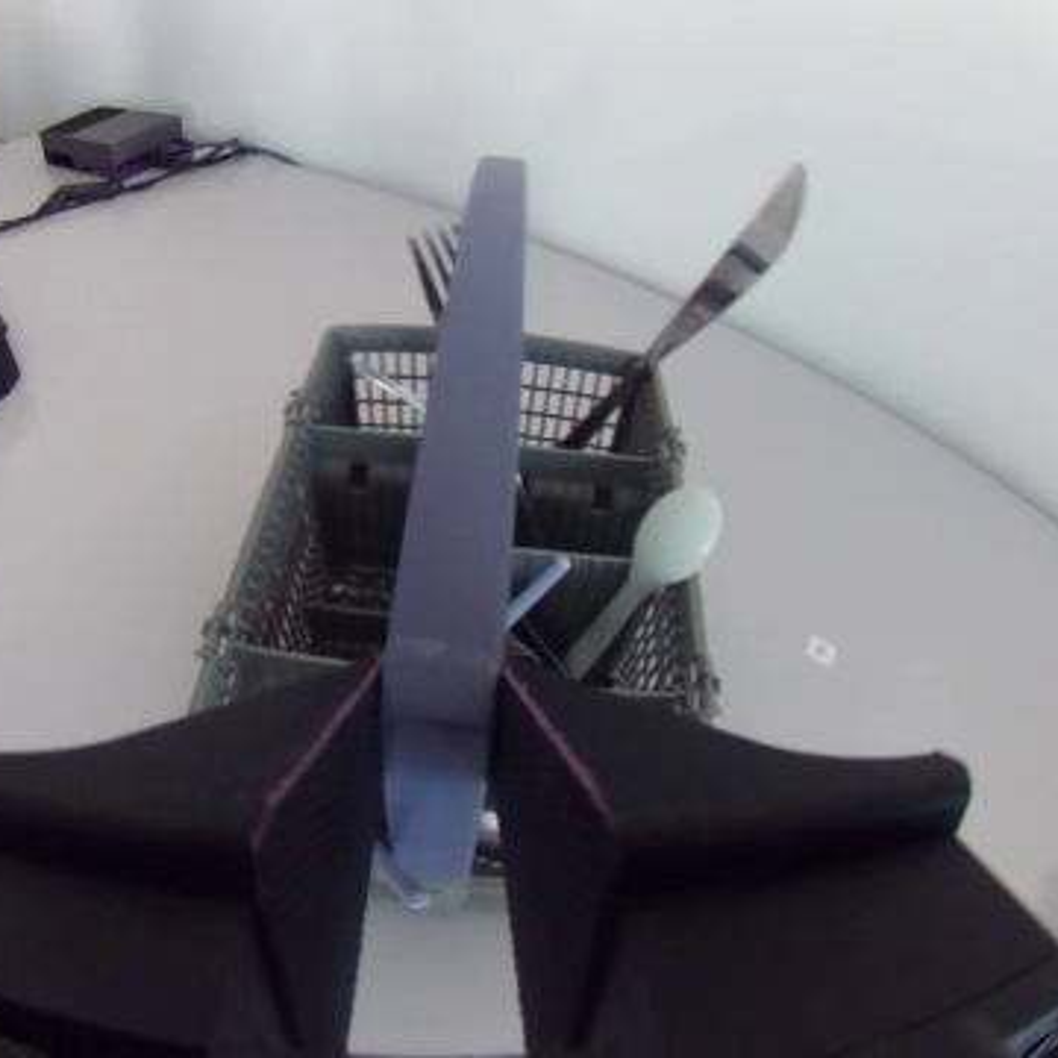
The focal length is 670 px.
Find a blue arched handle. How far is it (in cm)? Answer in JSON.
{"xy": [471, 412], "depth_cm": 11.7}
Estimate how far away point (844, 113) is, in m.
0.366
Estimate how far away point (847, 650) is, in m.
0.324
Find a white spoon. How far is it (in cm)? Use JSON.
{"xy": [665, 545], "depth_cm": 21.7}
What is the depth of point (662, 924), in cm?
3.9
